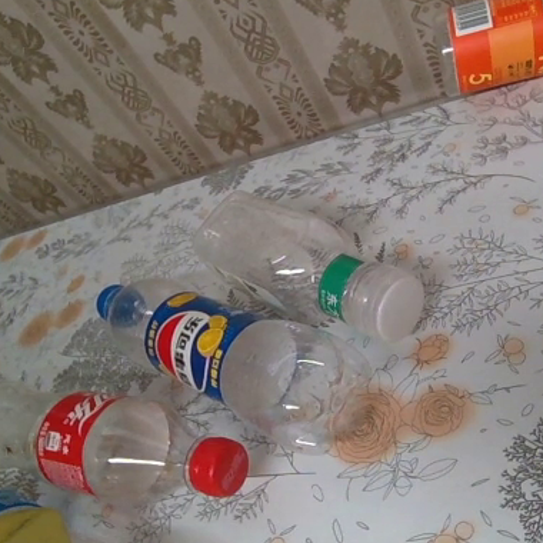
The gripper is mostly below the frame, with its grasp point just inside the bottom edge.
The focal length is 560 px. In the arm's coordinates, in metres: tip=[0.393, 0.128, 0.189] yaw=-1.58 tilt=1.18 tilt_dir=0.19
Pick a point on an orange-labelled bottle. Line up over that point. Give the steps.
Orange-labelled bottle: pixel (507, 26)
Going straight down, the gripper lands: below the image
Offset right in the image: about 0.075 m
Offset up in the image: about 0.348 m
Image right, in the arm's axes = (cos(yaw), sin(yaw)) = (cos(-1.58), sin(-1.58)) = (-0.009, -1.000)
Image up, in the arm's axes = (-sin(yaw), cos(yaw)) = (1.000, -0.009)
Move = offset right * image right + offset up * image up = 0.075 * (-0.009, -1.000) + 0.348 * (1.000, -0.009) = (0.347, -0.078) m
Target = tip + move = (0.393, 0.128) + (0.347, -0.078) = (0.740, 0.050) m
Distance to move = sqrt(0.347^2 + (-0.078)^2) = 0.356 m
Lined up before moving (within 0.02 m)? 0.356 >= 0.02, so no
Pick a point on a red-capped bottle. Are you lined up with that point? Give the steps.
Red-capped bottle: pixel (115, 447)
Going straight down, the gripper lands: below the image
Offset right in the image: about -0.193 m
Offset up in the image: about 0.110 m
Image right, in the arm's axes = (cos(yaw), sin(yaw)) = (cos(-1.58), sin(-1.58)) = (-0.009, -1.000)
Image up, in the arm's axes = (-sin(yaw), cos(yaw)) = (1.000, -0.009)
Move = offset right * image right + offset up * image up = -0.193 * (-0.009, -1.000) + 0.110 * (1.000, -0.009) = (0.112, 0.192) m
Target = tip + move = (0.393, 0.128) + (0.112, 0.192) = (0.505, 0.320) m
Distance to move = sqrt(0.112^2 + 0.192^2) = 0.222 m
Lined up (within 0.02 m)? 0.222 >= 0.02, so no
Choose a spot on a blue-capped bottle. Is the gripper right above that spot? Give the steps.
Blue-capped bottle: pixel (236, 359)
Going straight down, the gripper lands: below the image
Offset right in the image: about -0.111 m
Offset up in the image: about 0.139 m
Image right, in the arm's axes = (cos(yaw), sin(yaw)) = (cos(-1.58), sin(-1.58)) = (-0.009, -1.000)
Image up, in the arm's axes = (-sin(yaw), cos(yaw)) = (1.000, -0.009)
Move = offset right * image right + offset up * image up = -0.111 * (-0.009, -1.000) + 0.139 * (1.000, -0.009) = (0.140, 0.110) m
Target = tip + move = (0.393, 0.128) + (0.140, 0.110) = (0.533, 0.238) m
Distance to move = sqrt(0.140^2 + 0.110^2) = 0.178 m
Lined up (within 0.02 m)? 0.178 >= 0.02, so no
